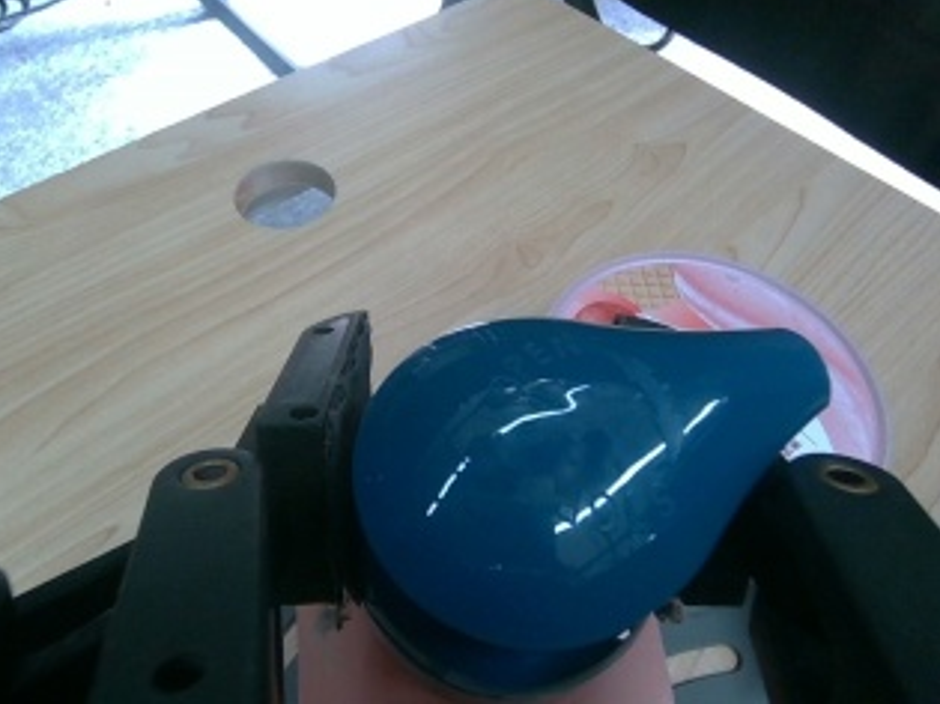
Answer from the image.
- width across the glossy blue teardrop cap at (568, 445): 5 cm
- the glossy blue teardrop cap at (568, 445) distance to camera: 7 cm
